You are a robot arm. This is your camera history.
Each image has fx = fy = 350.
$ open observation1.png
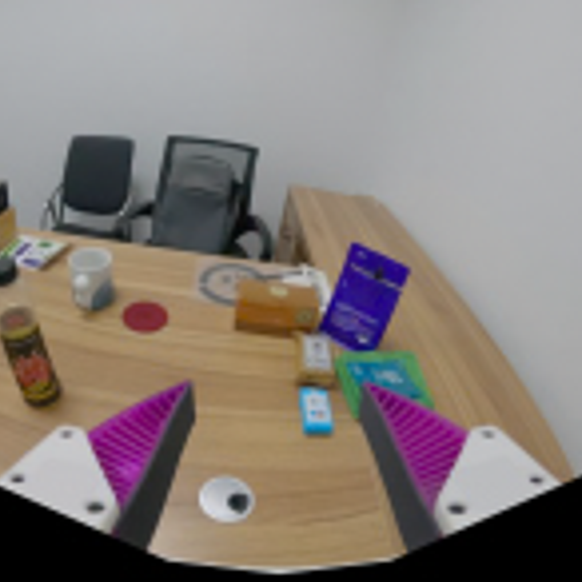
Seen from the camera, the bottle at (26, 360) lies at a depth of 34.1 cm.
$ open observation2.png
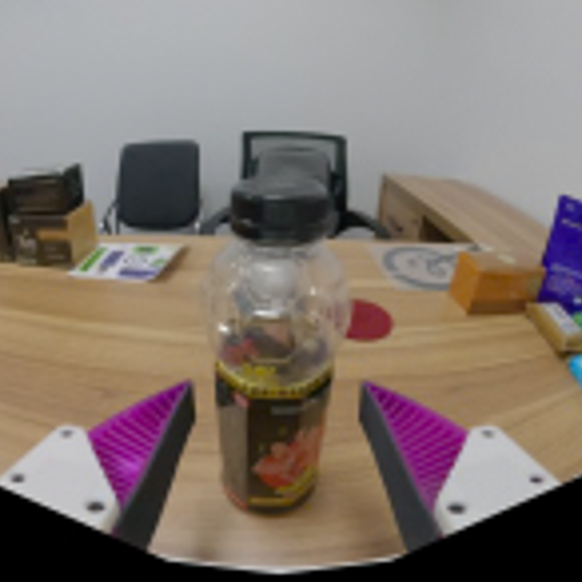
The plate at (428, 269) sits 59.9 cm from the camera.
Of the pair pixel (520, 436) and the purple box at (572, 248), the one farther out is the purple box at (572, 248).
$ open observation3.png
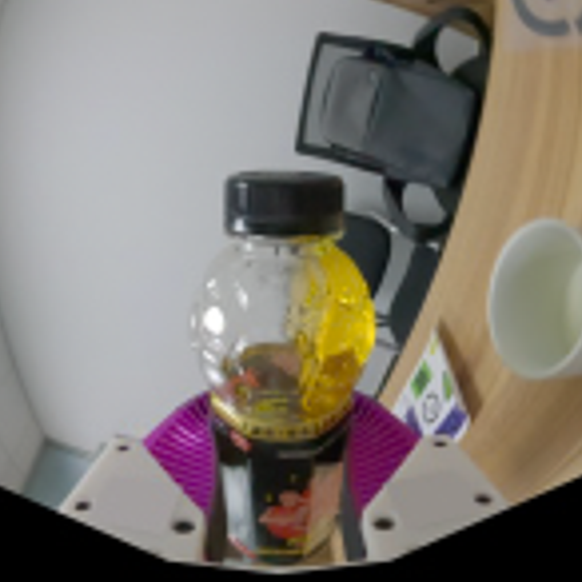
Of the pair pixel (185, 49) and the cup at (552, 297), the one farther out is pixel (185, 49).
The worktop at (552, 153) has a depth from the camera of 22.0 cm.
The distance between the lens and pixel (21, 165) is 127.5 cm.
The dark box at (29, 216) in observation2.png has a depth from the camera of 45.8 cm.
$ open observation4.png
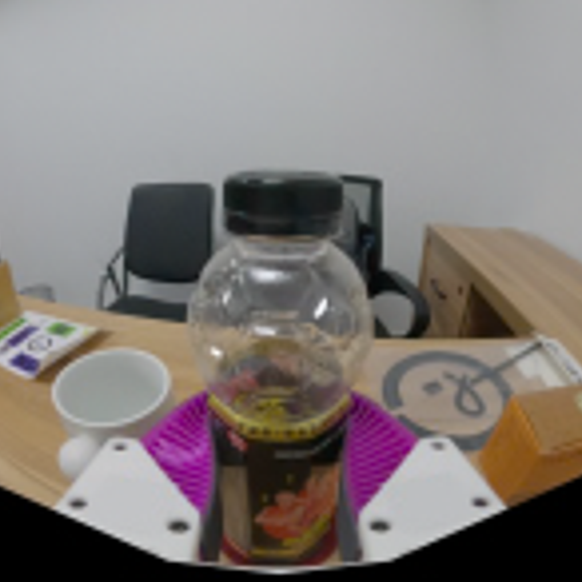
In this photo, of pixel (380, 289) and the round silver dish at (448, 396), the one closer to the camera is the round silver dish at (448, 396).
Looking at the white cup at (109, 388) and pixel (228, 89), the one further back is pixel (228, 89).
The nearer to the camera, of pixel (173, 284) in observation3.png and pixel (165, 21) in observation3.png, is pixel (165, 21) in observation3.png.
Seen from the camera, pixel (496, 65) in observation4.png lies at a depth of 112.4 cm.
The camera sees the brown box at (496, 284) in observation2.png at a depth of 44.7 cm.
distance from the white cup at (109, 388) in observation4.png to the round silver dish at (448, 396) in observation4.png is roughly 32.8 cm
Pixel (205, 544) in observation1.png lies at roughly 31.4 cm from the camera.
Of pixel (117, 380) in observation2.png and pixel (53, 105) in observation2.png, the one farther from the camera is pixel (53, 105) in observation2.png.
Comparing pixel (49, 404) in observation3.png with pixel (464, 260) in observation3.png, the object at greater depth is pixel (49, 404) in observation3.png.
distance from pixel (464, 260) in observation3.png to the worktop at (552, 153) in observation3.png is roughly 17.0 cm
